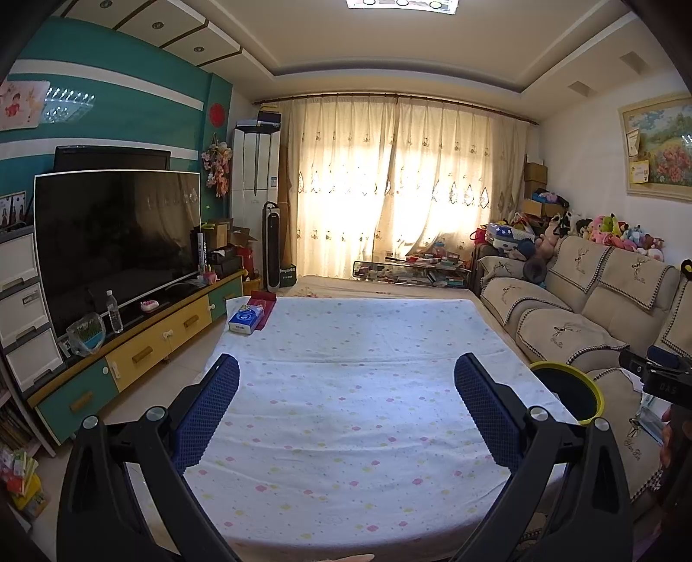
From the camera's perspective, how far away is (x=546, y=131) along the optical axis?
2079 millimetres

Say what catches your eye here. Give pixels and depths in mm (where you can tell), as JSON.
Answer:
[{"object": "TV", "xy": [116, 233]}, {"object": "cluttered glass table", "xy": [411, 270]}, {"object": "low cabinet", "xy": [143, 346], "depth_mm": 1197}, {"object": "blue tissue pack", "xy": [246, 321], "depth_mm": 530}, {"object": "bin", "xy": [570, 391]}]

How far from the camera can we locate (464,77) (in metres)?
1.938

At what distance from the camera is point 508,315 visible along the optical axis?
1.620 m

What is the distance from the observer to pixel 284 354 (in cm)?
47.0

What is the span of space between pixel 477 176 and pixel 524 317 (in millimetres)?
1957

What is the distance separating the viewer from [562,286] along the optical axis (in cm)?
164.6

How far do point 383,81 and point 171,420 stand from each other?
3.137m

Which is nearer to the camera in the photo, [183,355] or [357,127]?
[183,355]

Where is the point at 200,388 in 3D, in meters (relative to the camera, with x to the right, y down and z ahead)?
(-0.050, 0.036, 0.078)

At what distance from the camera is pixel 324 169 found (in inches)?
114.25

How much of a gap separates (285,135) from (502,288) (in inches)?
112.89

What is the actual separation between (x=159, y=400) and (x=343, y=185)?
9.027 feet

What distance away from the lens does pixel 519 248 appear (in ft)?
6.994

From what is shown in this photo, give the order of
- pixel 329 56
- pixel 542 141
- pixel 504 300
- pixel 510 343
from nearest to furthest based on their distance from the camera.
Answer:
pixel 510 343
pixel 504 300
pixel 329 56
pixel 542 141

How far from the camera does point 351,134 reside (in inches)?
107.48

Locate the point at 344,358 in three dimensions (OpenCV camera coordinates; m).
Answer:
(0.002, 0.132, 0.469)

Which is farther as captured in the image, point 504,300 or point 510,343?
point 504,300
